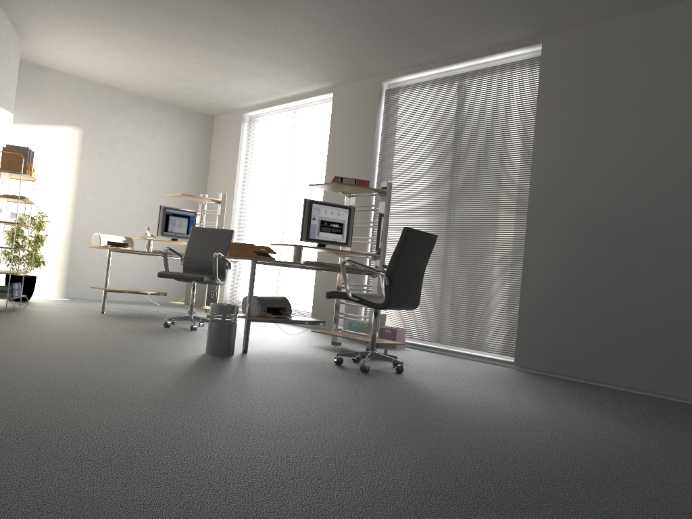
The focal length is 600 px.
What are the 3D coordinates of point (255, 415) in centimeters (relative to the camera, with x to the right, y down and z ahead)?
(-40, 70, 266)

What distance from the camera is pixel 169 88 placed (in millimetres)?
8147

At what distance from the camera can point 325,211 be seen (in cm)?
532

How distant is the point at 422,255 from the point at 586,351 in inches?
63.9

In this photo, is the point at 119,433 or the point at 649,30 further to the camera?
the point at 649,30

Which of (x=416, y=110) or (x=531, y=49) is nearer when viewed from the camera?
(x=531, y=49)

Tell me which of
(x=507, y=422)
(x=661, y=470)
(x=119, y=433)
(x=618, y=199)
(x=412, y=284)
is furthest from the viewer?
(x=618, y=199)

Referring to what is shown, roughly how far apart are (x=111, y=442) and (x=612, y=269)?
4006mm

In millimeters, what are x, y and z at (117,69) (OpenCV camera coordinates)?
(-2869, -2393, 7539)

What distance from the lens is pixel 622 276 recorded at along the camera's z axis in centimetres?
470

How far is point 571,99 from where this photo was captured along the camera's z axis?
5144 mm

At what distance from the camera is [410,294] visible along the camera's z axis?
444cm

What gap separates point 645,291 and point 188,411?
3.57 m

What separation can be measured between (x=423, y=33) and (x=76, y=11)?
11.1ft

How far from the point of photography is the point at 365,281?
6820 millimetres

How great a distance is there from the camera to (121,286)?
8551 millimetres

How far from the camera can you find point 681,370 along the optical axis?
4337 mm

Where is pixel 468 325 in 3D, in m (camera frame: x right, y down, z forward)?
(1.18, 0.63, 5.76)

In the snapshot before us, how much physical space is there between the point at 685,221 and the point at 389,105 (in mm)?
3449

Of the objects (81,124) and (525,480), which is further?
(81,124)

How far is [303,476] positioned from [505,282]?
396 centimetres

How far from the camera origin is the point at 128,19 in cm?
594

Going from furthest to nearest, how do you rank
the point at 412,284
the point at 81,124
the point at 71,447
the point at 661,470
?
the point at 81,124 → the point at 412,284 → the point at 661,470 → the point at 71,447
